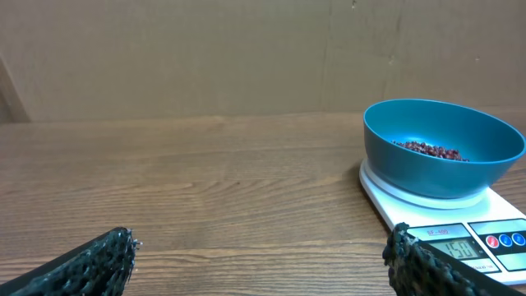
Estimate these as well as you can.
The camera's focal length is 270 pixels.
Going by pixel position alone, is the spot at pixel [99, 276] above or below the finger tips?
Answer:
The spot at pixel [99, 276] appears below the finger tips in the photo.
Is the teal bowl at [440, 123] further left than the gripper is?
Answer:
no
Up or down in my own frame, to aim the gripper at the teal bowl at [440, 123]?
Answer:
The gripper should go down.
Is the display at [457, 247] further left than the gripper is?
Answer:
no
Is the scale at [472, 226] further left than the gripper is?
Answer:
no
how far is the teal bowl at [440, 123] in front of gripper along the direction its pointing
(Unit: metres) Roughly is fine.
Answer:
Roughly 0.29m ahead of the tips.
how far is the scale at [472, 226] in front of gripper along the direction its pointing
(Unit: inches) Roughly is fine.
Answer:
Approx. 6in.
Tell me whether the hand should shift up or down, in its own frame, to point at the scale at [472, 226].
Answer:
You'd move down.
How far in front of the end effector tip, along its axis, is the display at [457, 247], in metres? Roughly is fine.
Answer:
0.13m in the pointing direction.
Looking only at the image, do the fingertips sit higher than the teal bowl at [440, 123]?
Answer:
No.
